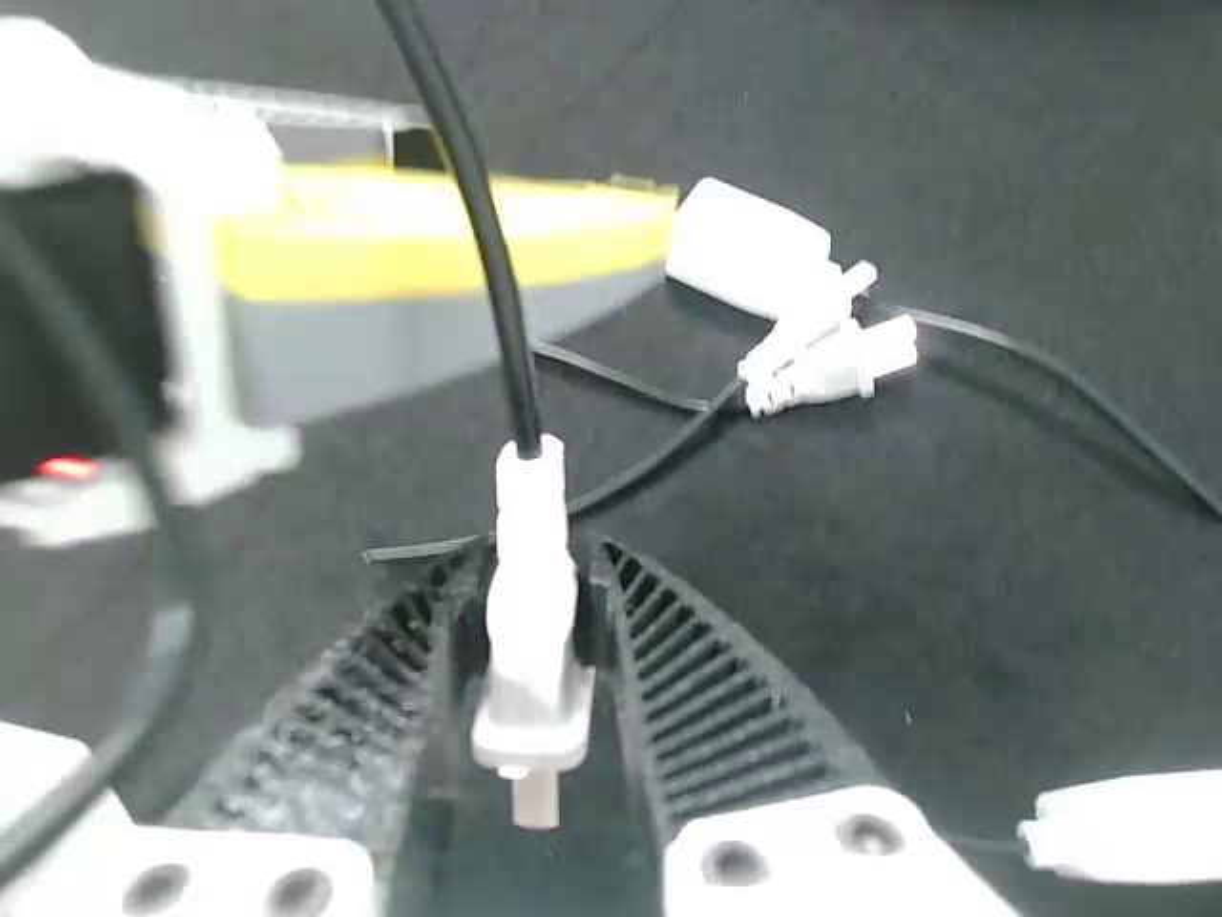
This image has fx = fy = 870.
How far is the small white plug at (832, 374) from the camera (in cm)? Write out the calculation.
True size ≈ 2.0 cm
Edges: (825, 337), (837, 399)
Size in the image = √((837 − 825)² + (399 − 337)²) = 63 px
Distance from the camera = focal length × true size / size in the image = 870 × 2.0 / 63 = 27.6 cm
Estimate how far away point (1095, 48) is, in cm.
33.1
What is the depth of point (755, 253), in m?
0.278
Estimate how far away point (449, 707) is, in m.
0.099
